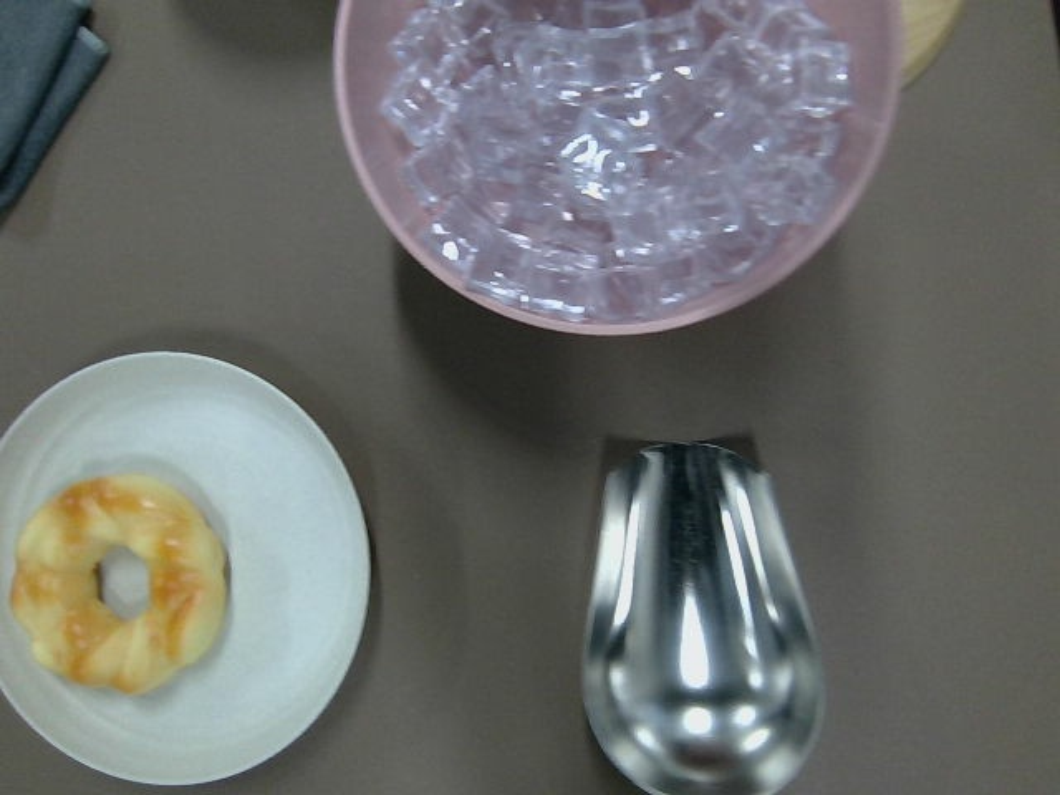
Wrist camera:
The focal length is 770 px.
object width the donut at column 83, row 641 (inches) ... 3.9
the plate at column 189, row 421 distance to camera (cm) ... 37.4
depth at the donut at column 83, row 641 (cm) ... 35.6
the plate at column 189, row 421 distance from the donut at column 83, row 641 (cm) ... 11.2
